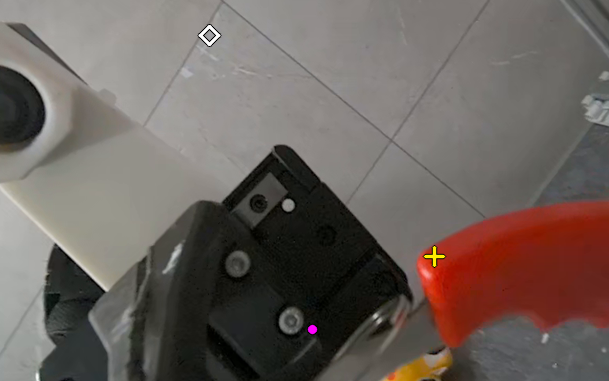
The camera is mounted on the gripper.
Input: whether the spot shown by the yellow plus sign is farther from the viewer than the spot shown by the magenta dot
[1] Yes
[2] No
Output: 2
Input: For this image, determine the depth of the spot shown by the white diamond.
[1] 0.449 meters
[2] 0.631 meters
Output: 2
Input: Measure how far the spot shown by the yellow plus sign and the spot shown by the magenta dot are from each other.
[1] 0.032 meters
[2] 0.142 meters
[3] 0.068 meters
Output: 3
